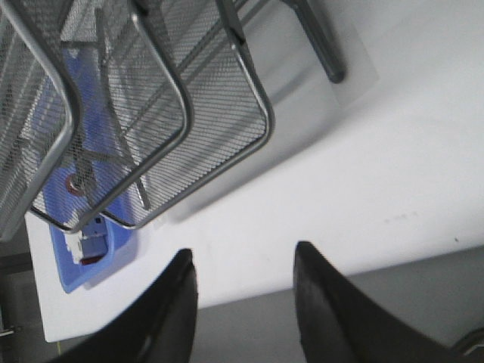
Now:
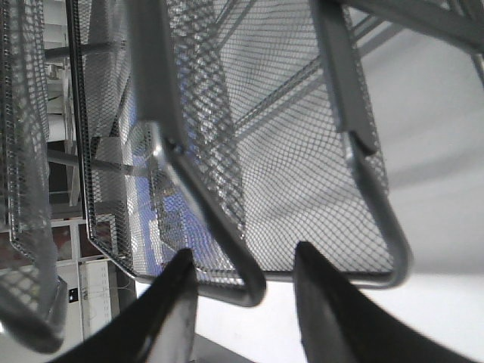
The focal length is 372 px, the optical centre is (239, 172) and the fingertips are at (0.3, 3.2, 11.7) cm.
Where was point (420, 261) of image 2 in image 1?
[285, 150]
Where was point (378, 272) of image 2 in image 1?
[258, 138]
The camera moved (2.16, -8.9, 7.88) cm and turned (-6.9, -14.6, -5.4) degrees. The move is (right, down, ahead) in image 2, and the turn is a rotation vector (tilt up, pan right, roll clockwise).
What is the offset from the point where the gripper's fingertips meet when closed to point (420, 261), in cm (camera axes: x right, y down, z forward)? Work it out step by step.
In image 1: (285, 150)
Lens distortion: small
With the camera's turn undone = (285, 150) rotated by (6.9, 14.6, 5.4) degrees = (392, 111)
Disparity in y = 111 - 261 = -150 px
Pixels from centre = 111 - 172 = -61 px
Depth = (focal length · move down - pixels from centre · move ahead) / disparity = (372 · (-8.9) - (-61) · 7.88) / (-150) = (-3310.8 - (-480.68)) / (-150) = -2830.12 / (-150) = 18.9 cm
Right of the camera ≈ 9.1 cm
Down from the camera ≈ 4.4 cm
Offset = (right, down, depth) - fingertips = (9.1, 4.4, 18.9) - (0.3, 3.2, 11.7) = (8.8, 1.2, 7.2) cm
Would closing now pinch that exact spot? no
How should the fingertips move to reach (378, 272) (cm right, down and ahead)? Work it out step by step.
In image 1: (258, 138)
Lens distortion: small
With the camera's turn undone = (258, 138) rotated by (6.9, 14.6, 5.4) degrees = (363, 96)
Disparity in y = 96 - 272 = -176 px
Pixels from centre = 96 - 172 = -76 px
Depth = (focal length · move down - pixels from centre · move ahead) / disparity = (372 · (-8.9) - (-76) · 7.88) / (-176) = (-3310.8 - (-598.88)) / (-176) = -2711.92 / (-176) = 15.4 cm
Right of the camera = (x - centre x) · depth / focal length = (378 - 239) · 15.4 / 372 = 5.8 cm
Down from the camera = (y - centre y) · depth / focal length = (272 - 172) · 15.4 / 372 = 4.1 cm
Offset = (right, down, depth) - fingertips = (5.8, 4.1, 15.4) - (0.3, 3.2, 11.7) = (5.5, 0.9, 3.7) cm
Would closing now pinch that exact spot? no
